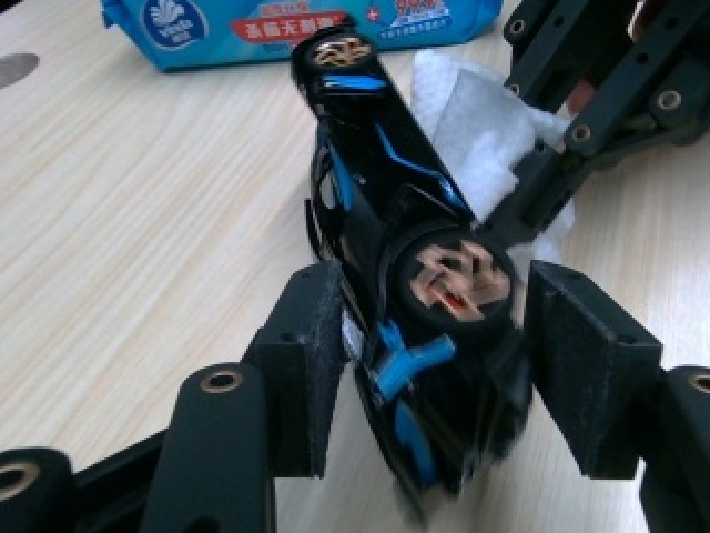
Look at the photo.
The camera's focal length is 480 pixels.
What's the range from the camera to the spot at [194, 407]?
Looks like 2.5 inches.
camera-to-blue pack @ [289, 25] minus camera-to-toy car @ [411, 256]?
The blue pack @ [289, 25] sits 6.5 inches further back.
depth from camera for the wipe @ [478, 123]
It's 5.4 inches away.
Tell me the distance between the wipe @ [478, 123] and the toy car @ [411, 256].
2.7 inches
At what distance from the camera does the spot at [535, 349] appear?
Estimated at 3.5 inches.
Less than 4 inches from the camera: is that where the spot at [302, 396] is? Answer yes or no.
Yes
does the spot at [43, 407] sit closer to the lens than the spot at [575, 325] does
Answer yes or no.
No
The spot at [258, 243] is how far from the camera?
Maybe 7.6 inches.
